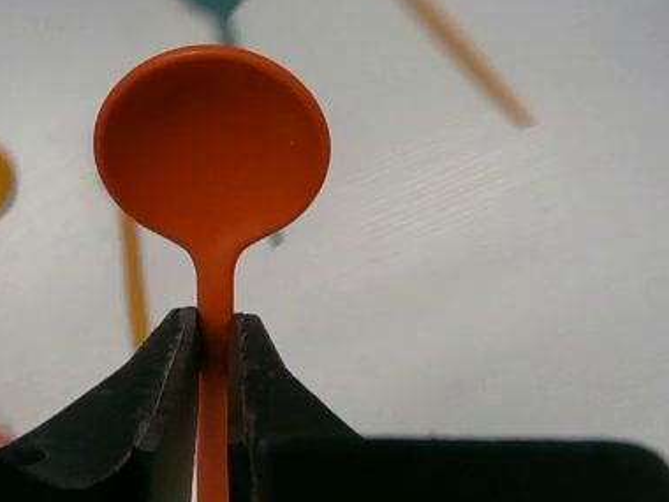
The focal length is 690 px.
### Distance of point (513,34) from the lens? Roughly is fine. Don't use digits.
Sixteen inches

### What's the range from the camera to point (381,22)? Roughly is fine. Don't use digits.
Sixteen inches

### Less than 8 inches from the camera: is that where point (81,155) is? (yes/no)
No

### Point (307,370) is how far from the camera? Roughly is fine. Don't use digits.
Fifteen inches

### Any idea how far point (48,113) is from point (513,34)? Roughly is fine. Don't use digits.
Eleven inches

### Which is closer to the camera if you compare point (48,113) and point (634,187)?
Point (48,113)

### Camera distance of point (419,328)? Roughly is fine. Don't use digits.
Fifteen inches

